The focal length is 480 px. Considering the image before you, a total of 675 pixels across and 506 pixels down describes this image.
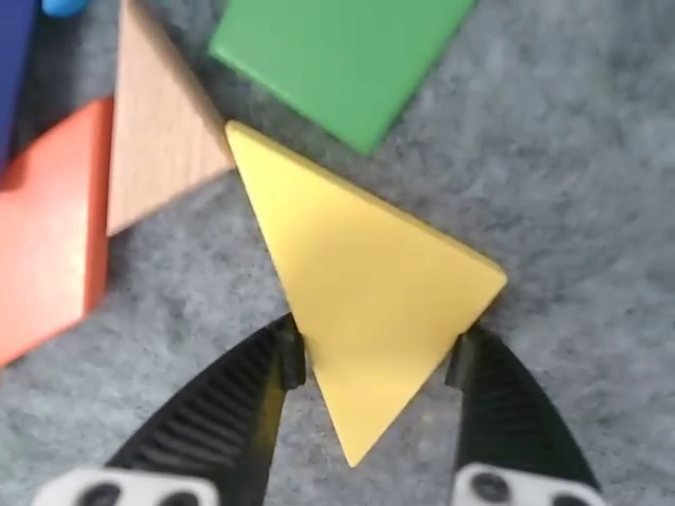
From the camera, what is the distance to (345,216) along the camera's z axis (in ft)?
0.326

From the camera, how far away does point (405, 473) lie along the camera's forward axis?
139 mm

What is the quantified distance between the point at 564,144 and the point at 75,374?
5.21 inches

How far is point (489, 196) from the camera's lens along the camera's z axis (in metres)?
0.102

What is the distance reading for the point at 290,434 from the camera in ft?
0.444

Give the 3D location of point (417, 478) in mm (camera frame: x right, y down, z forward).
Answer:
(25, 67, 139)

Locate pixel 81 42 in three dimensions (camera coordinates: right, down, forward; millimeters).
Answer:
(-48, -40, 93)

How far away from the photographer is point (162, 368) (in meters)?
0.127

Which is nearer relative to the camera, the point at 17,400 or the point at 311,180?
the point at 311,180

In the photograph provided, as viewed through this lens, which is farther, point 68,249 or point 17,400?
point 17,400

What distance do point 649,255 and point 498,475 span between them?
6.3cm

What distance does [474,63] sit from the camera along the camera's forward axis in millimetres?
91

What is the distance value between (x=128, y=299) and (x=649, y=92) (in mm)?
121

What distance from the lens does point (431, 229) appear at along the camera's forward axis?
0.339ft

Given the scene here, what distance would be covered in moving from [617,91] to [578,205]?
2.3 centimetres

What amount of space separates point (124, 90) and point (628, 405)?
0.138m

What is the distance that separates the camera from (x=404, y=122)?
9.6cm

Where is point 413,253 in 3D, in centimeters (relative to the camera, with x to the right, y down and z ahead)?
(1.7, 0.1, 10.2)

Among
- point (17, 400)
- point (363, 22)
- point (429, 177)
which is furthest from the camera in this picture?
point (17, 400)

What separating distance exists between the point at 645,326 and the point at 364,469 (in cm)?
8.3

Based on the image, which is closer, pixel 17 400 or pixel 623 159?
pixel 623 159

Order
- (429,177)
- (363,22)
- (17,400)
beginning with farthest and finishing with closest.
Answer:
(17,400), (429,177), (363,22)

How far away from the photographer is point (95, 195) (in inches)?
3.86
